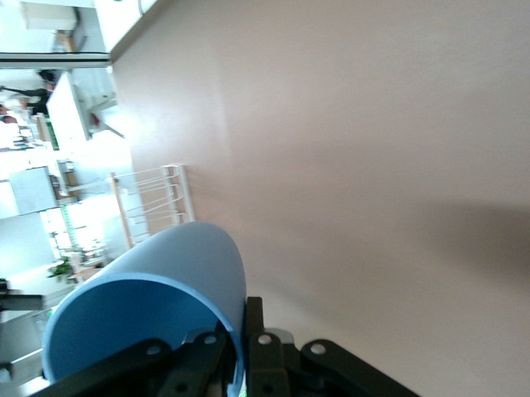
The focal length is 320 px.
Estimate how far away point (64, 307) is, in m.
0.13
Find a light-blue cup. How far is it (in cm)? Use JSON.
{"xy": [179, 283], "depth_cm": 11.6}
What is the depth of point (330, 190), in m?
0.47
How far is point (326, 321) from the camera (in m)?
0.56
